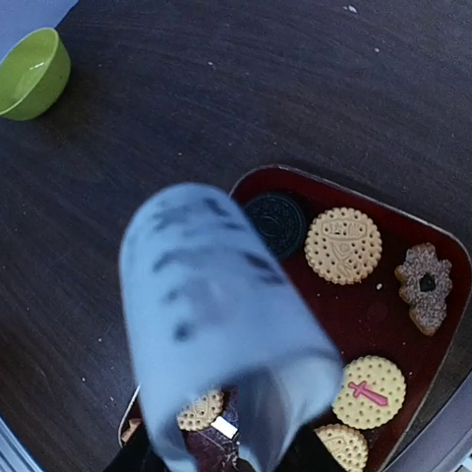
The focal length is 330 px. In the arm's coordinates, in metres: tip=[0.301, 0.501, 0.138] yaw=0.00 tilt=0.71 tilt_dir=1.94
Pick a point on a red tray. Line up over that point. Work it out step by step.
Red tray: at (365, 319)
Spot straight below the gripper: (280, 359)
Gap right in the picture ≈ 0.056 m
Gap up in the picture ≈ 0.024 m
Picture right, in the arm's axes = (cos(yaw), sin(yaw)) = (cos(0.00), sin(0.00)) = (1.000, 0.000)
Picture up, in the arm's axes = (-sin(yaw), cos(yaw)) = (0.000, 1.000)
Move = gap right · picture right + gap up · picture up = 0.056 · (1.000, 0.000) + 0.024 · (0.000, 1.000) = (0.056, 0.024) m
Goal = tip + move = (0.301, 0.501) + (0.056, 0.024) = (0.357, 0.525) m
Length of the move = √(0.056² + 0.024²) = 0.061 m
Lined up before moving (within 0.02 m)? 0.061 ≥ 0.02, so no
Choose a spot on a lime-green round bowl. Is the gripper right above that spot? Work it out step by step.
Lime-green round bowl: at (15, 93)
Spot straight below the gripper: (280, 359)
Gap right in the picture ≈ -0.278 m
Gap up in the picture ≈ 0.274 m
Picture right, in the arm's axes = (cos(yaw), sin(yaw)) = (cos(0.00), sin(0.00)) = (1.000, 0.000)
Picture up, in the arm's axes = (-sin(yaw), cos(yaw)) = (0.000, 1.000)
Move = gap right · picture right + gap up · picture up = -0.278 · (1.000, 0.000) + 0.274 · (0.000, 1.000) = (-0.278, 0.274) m
Goal = tip + move = (0.301, 0.501) + (-0.278, 0.274) = (0.023, 0.775) m
Length of the move = √((-0.278)² + 0.274²) = 0.390 m
Lined up (within 0.02 m)? 0.390 ≥ 0.02, so no
